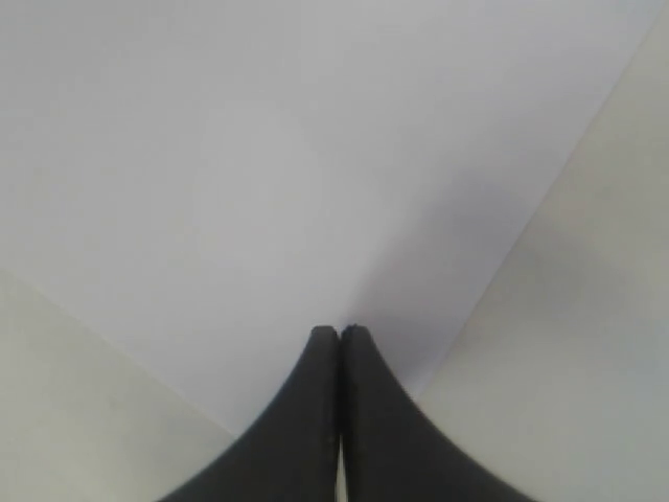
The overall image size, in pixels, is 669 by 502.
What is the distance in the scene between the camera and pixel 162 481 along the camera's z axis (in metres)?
0.125

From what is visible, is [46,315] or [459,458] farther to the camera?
[46,315]

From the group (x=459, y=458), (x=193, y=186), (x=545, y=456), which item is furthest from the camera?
(x=193, y=186)

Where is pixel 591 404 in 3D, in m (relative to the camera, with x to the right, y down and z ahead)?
(0.062, 0.042, 0.125)

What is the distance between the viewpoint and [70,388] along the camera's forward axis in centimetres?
13.1

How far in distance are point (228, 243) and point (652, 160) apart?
116 mm

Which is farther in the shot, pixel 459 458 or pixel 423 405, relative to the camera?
pixel 423 405

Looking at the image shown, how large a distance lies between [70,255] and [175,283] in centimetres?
3.0

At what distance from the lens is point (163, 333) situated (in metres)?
0.134

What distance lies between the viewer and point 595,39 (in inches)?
5.84

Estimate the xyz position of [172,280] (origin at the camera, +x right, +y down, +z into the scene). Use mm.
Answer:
(-42, 14, 137)

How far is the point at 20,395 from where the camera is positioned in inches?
5.17

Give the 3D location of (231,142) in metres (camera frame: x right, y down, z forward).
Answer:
(-0.029, -0.024, 0.147)

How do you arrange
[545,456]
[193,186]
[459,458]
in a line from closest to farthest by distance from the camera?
[459,458] → [545,456] → [193,186]

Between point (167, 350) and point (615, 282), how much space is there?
115mm

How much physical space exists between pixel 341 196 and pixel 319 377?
2.40 inches

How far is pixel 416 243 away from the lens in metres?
0.137

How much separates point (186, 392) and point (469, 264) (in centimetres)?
7.9

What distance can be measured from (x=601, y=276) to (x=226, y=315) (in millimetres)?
97

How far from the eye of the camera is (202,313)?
135 mm

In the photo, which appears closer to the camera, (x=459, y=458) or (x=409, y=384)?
(x=459, y=458)

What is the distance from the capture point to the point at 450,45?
15.1 cm

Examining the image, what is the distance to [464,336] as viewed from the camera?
5.12 inches
